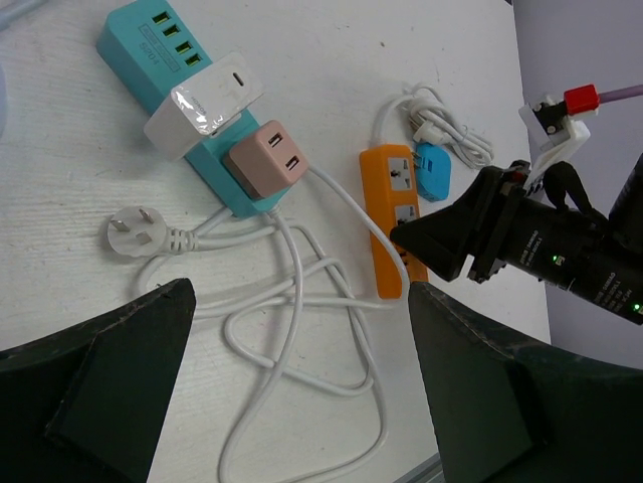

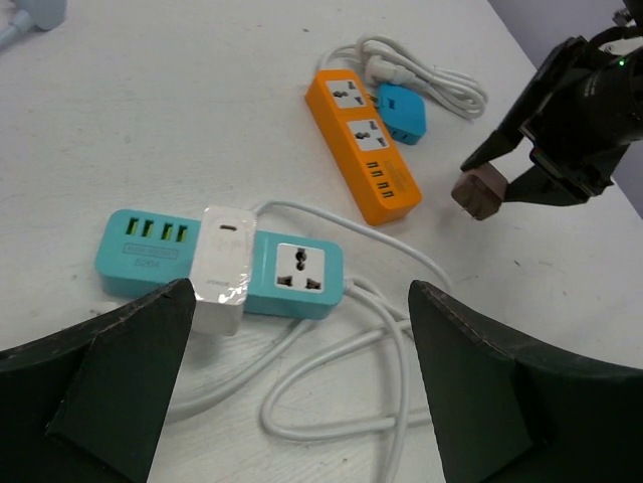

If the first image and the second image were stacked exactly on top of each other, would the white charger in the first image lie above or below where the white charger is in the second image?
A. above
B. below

A

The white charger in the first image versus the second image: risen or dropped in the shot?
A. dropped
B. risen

B

